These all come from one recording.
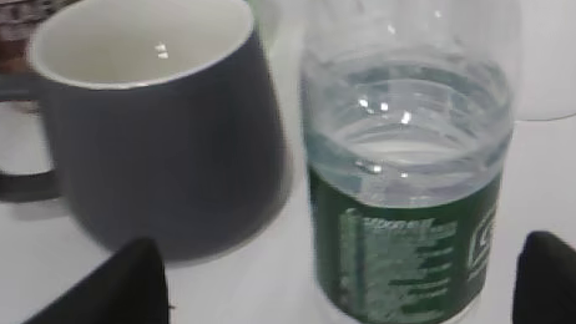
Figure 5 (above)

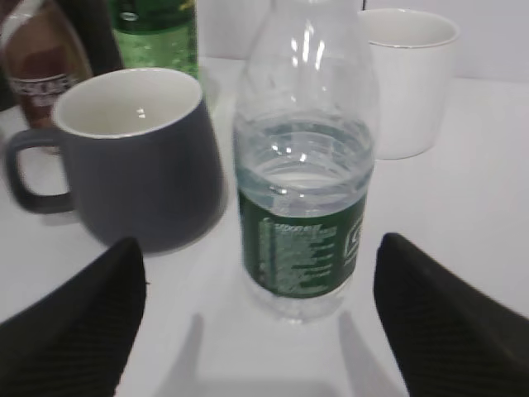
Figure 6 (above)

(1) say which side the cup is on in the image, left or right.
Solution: left
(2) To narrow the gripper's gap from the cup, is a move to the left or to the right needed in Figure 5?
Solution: left
